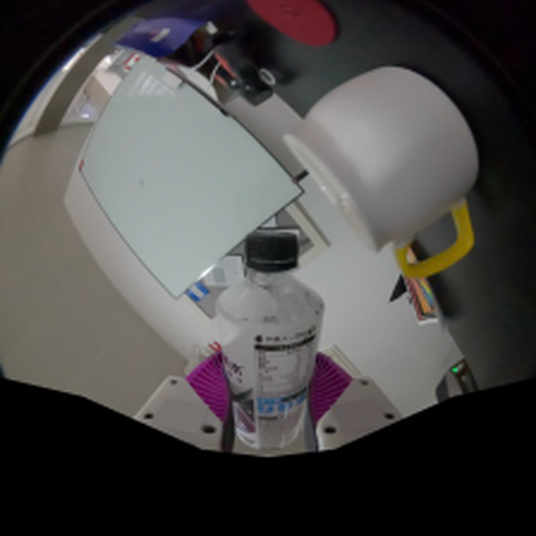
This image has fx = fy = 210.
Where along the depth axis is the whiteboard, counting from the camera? 756 mm
